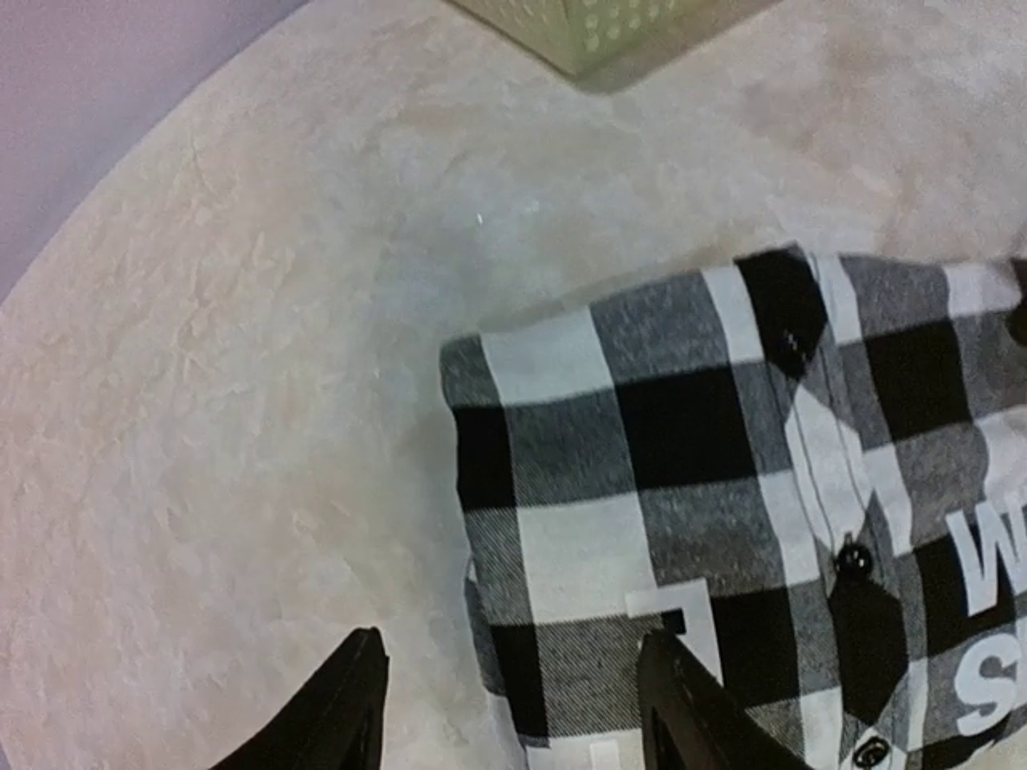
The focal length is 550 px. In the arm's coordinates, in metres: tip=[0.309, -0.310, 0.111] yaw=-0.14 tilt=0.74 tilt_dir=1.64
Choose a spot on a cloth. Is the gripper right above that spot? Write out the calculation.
Cloth: pixel (758, 457)
Going straight down, the gripper lands at: (554, 609)
Error right in the picture ≈ 0.066 m
Error up in the picture ≈ 0.046 m
Picture right, in the arm's axes = (cos(yaw), sin(yaw)) = (cos(-0.14), sin(-0.14)) = (0.990, -0.140)
Picture up, in the arm's axes = (-sin(yaw), cos(yaw)) = (0.140, 0.990)
Move = error right × picture right + error up × picture up = 0.066 × (0.990, -0.140) + 0.046 × (0.140, 0.990) = (0.072, 0.036) m
Target = tip + move = (0.309, -0.310) + (0.072, 0.036) = (0.381, -0.274) m
Length of the move = √(0.072² + 0.036²) = 0.080 m
Lined up (within 0.02 m)? 0.080 ≥ 0.02, so no
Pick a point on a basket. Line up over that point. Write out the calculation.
Basket: pixel (575, 32)
Going straight down, the gripper lands at: (554, 609)
Error right in the picture ≈ 0.018 m
Error up in the picture ≈ 0.253 m
Picture right, in the arm's axes = (cos(yaw), sin(yaw)) = (cos(-0.14), sin(-0.14)) = (0.990, -0.140)
Picture up, in the arm's axes = (-sin(yaw), cos(yaw)) = (0.140, 0.990)
Move = error right × picture right + error up × picture up = 0.018 × (0.990, -0.140) + 0.253 × (0.140, 0.990) = (0.053, 0.248) m
Target = tip + move = (0.309, -0.310) + (0.053, 0.248) = (0.362, -0.062) m
Length of the move = √(0.053² + 0.248²) = 0.254 m
Lined up before the move (within 0.02 m)? 0.254 ≥ 0.02, so no
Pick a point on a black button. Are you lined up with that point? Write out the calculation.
Black button: pixel (875, 749)
Going straight down, the gripper lands at: (554, 609)
Error right in the picture ≈ 0.106 m
Error up in the picture ≈ -0.057 m
Picture right, in the arm's axes = (cos(yaw), sin(yaw)) = (cos(-0.14), sin(-0.14)) = (0.990, -0.140)
Picture up, in the arm's axes = (-sin(yaw), cos(yaw)) = (0.140, 0.990)
Move = error right × picture right + error up × picture up = 0.106 × (0.990, -0.140) + (-0.057) × (0.140, 0.990) = (0.097, -0.071) m
Target = tip + move = (0.309, -0.310) + (0.097, -0.071) = (0.406, -0.381) m
Length of the move = √(0.097² + (-0.071)²) = 0.120 m
Lined up (within 0.02 m)? 0.120 ≥ 0.02, so no
